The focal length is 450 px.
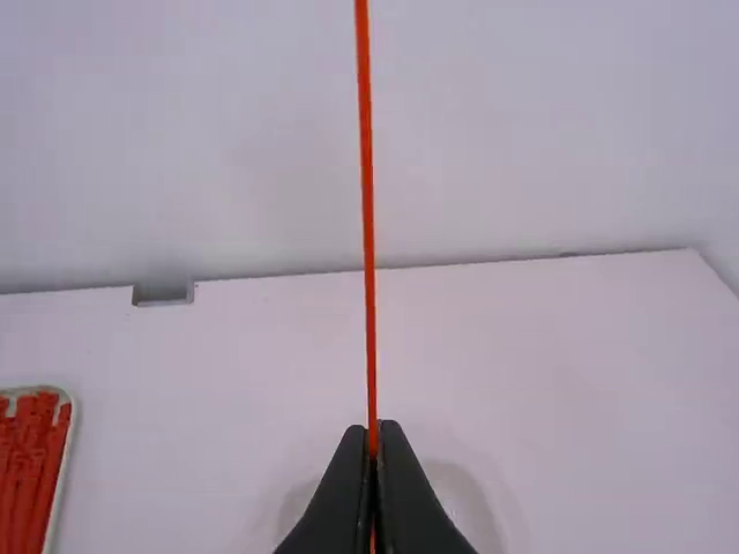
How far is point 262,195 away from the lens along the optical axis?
48.7 centimetres

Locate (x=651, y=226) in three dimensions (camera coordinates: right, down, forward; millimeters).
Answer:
(438, -87, 700)

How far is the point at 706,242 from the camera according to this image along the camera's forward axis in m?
0.734

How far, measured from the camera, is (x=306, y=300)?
1.783ft

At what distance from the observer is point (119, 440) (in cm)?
40.5

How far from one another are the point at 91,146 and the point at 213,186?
0.110 m

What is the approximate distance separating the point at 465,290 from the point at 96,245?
43.7cm

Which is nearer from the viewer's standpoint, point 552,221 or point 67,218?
point 67,218

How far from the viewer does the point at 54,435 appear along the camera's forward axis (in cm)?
38.7

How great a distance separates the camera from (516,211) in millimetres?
601

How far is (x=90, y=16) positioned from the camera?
1.084 ft

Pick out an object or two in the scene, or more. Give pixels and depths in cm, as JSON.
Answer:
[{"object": "small grey bracket", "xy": [163, 294], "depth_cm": 52.2}]

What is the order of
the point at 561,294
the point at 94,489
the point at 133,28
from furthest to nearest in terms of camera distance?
the point at 561,294 > the point at 94,489 > the point at 133,28

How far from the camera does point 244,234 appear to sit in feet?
1.708

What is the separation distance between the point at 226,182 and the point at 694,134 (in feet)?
1.885

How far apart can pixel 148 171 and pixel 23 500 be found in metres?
0.296

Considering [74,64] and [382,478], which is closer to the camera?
[382,478]

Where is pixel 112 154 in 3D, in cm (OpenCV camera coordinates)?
(-23.7, -11.8, 41.3)
